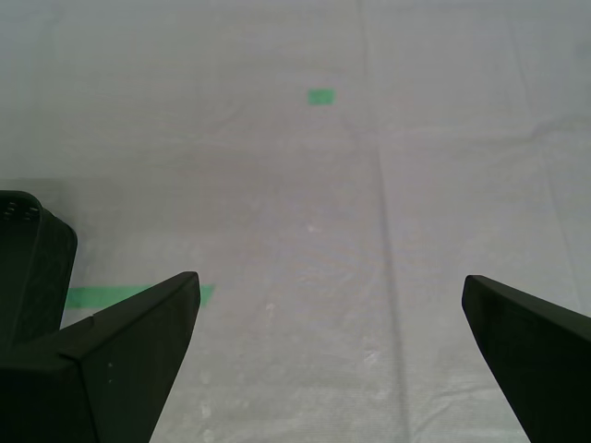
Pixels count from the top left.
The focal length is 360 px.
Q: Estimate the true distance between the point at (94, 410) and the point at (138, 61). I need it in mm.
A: 429
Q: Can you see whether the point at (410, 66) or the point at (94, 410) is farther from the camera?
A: point at (410, 66)
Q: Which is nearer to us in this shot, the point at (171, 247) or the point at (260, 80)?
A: point at (171, 247)
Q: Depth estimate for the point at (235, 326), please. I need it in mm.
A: 309
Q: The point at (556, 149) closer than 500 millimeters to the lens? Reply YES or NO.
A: YES.
